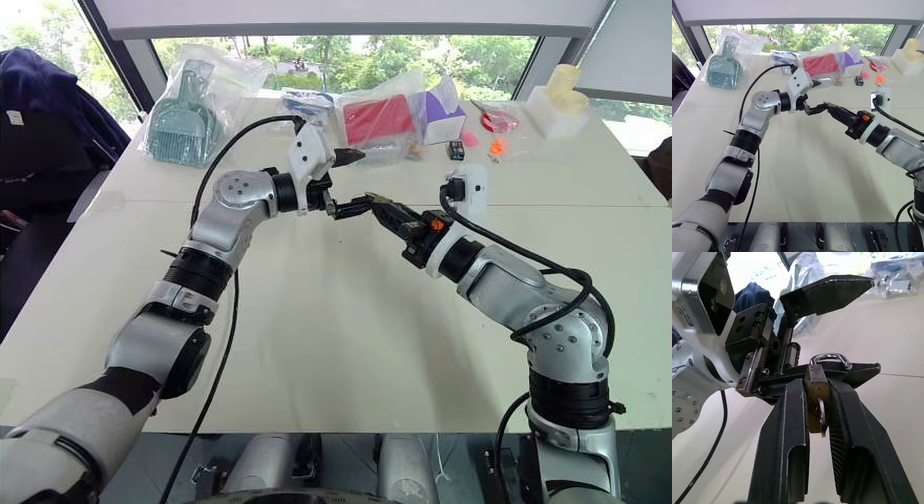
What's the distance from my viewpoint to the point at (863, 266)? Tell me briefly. Close to 48.8 centimeters.
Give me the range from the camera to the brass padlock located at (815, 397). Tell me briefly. About 8.8 centimeters.
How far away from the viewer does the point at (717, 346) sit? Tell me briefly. 13.7 centimeters.
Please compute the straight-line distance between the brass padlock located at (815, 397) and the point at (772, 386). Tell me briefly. That's roughly 5.5 centimeters.
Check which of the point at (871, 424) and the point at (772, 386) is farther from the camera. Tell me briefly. The point at (772, 386).
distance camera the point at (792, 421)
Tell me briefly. The depth is 6.6 centimeters.
